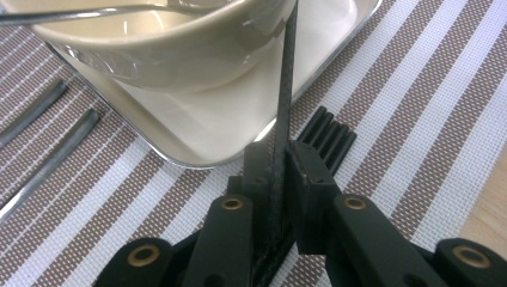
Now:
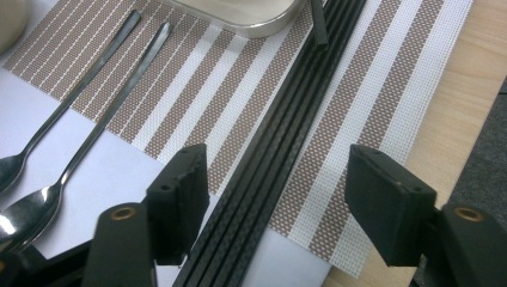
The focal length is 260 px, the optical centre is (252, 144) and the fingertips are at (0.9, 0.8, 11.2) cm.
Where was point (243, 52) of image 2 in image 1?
[180, 179]
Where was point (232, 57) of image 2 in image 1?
[166, 182]
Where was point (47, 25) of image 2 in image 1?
out of view
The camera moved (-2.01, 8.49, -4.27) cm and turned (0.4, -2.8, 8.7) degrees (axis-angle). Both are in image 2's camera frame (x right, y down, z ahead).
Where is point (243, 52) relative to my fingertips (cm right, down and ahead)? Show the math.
Same point in image 1: (180, 179)
Lens distortion: small
With the camera's turn undone = (180, 179) rotated by (-0.4, 2.8, -8.7) degrees = (200, 190)
Disparity in y = 190 − 52 = 138 px
Pixels from centre = 190 − 144 = 46 px
Depth = (focal length × move down − pixels from centre × move ahead) ÷ disparity = (260 × 8.49 − 46 × (-4.27)) ÷ 138 = (2207.4 − (-196.42)) ÷ 138 = 2403.82 ÷ 138 = 17.4 cm
Right of the camera = (x − centre x) × depth ÷ focal length = (243 − 252) × 17.4 ÷ 260 = -0.6 cm
Down from the camera = (y − centre y) × depth ÷ focal length = (52 − 144) × 17.4 ÷ 260 = -6.2 cm
From the fingertips = (right, down, depth) − fingertips = (-0.6, -6.2, 17.4) − (0.9, 0.8, 11.2) = (-1.5, -7.0, 6.2) cm
Between the fingers? no
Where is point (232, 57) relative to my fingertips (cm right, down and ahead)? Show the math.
Same point in image 1: (166, 182)
Lens distortion: small
With the camera's turn undone = (166, 182) rotated by (-0.4, 2.8, -8.7) degrees = (186, 195)
Disparity in y = 195 − 57 = 138 px
Pixels from centre = 195 − 144 = 51 px
Depth = (focal length × move down − pixels from centre × move ahead) ÷ disparity = (260 × 8.49 − 51 × (-4.27)) ÷ 138 = (2207.4 − (-217.77)) ÷ 138 = 2425.17 ÷ 138 = 17.6 cm
Right of the camera = (x − centre x) × depth ÷ focal length = (232 − 252) × 17.6 ÷ 260 = -1.4 cm
Down from the camera = (y − centre y) × depth ÷ focal length = (57 − 144) × 17.6 ÷ 260 = -5.9 cm
From the fingertips = (right, down, depth) − fingertips = (-1.4, -5.9, 17.6) − (0.9, 0.8, 11.2) = (-2.3, -6.7, 6.4) cm
Between the fingers? no
